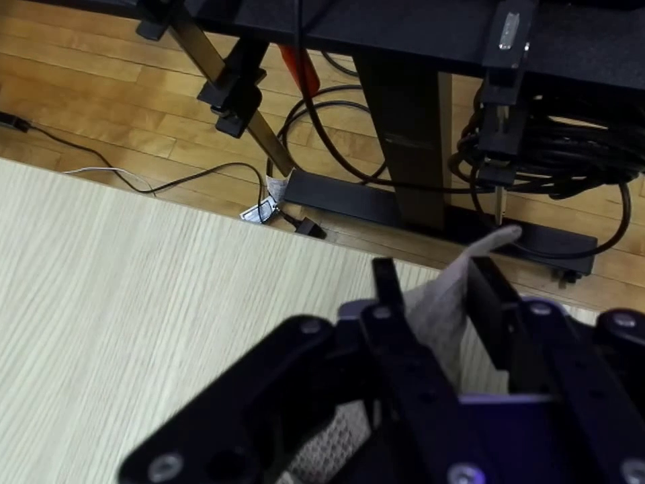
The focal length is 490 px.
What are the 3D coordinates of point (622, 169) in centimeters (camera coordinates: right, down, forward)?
(22.0, -5.3, 34.9)

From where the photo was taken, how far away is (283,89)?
1.20 m

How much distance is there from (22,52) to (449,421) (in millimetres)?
1730

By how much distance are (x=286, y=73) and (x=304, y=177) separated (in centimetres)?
32.2

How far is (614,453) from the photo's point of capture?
0.234 ft

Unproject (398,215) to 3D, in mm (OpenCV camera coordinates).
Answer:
(153, -54, 980)

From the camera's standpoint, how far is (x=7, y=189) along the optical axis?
38.2 centimetres

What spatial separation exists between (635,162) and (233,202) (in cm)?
92.7

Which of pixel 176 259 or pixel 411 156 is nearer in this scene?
pixel 176 259

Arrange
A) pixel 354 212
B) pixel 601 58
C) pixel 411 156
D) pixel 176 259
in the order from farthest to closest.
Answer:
1. pixel 354 212
2. pixel 411 156
3. pixel 176 259
4. pixel 601 58

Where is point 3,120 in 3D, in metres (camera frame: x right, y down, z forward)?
(-0.870, -0.331, 1.375)

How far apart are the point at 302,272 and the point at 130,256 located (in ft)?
0.41

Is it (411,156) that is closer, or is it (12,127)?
(411,156)

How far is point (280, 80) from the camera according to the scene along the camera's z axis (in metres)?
1.21

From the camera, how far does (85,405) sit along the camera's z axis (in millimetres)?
325

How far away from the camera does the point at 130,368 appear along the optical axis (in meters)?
0.32

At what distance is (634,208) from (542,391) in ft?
3.33

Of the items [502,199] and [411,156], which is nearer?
[502,199]

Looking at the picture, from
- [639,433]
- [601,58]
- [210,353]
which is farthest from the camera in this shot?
[210,353]

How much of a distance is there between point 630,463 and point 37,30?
69.30 inches

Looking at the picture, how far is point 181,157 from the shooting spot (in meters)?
1.22

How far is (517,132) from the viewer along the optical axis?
274 millimetres

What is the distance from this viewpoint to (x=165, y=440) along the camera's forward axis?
0.282 feet
